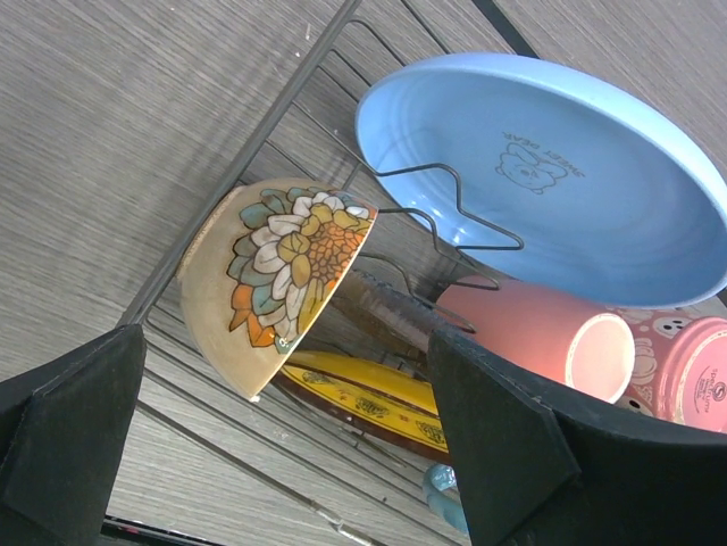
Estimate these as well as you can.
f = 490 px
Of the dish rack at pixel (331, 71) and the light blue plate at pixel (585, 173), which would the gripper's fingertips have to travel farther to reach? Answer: The dish rack.
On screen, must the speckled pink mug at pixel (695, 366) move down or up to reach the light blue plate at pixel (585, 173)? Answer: Up.
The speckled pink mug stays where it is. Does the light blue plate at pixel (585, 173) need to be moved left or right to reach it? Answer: Right.
